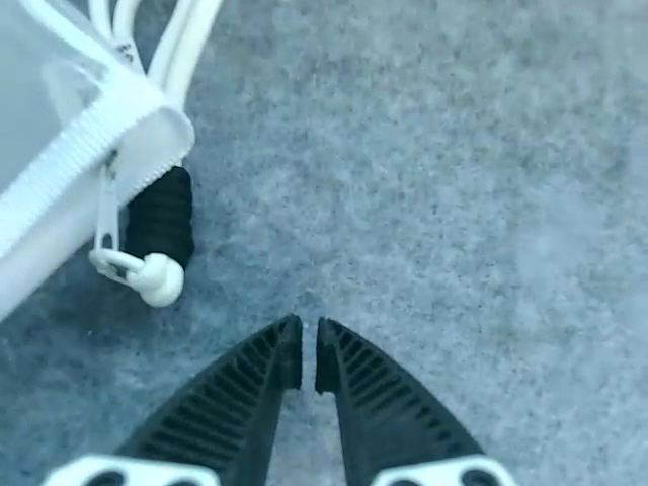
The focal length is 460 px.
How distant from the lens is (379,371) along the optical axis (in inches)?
4.16

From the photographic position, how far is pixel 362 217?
0.147 m

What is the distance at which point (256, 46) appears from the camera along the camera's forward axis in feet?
0.509

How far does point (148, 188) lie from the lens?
5.20 inches

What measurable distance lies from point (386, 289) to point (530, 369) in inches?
2.00

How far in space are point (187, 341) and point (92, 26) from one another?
0.104 m

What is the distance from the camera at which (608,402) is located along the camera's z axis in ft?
0.464

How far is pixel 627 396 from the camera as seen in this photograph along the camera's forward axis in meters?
0.142

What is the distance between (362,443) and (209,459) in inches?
1.08

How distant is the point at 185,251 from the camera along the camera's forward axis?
0.133m

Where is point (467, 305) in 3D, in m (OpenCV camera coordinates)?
(0.041, 0.020, 0.144)

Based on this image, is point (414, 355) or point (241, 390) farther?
point (414, 355)

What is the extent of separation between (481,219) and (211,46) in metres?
0.107

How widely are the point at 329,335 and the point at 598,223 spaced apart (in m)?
0.099

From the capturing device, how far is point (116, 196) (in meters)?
0.116

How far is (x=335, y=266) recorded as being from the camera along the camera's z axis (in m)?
0.144

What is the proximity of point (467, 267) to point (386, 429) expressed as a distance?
0.073 metres

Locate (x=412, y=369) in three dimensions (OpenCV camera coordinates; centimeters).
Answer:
(2.4, 3.9, 14.1)

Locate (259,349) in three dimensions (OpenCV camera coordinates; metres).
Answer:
(-0.019, 0.027, 0.114)

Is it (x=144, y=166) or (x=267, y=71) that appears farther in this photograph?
(x=267, y=71)

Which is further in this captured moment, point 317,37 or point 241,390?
point 317,37
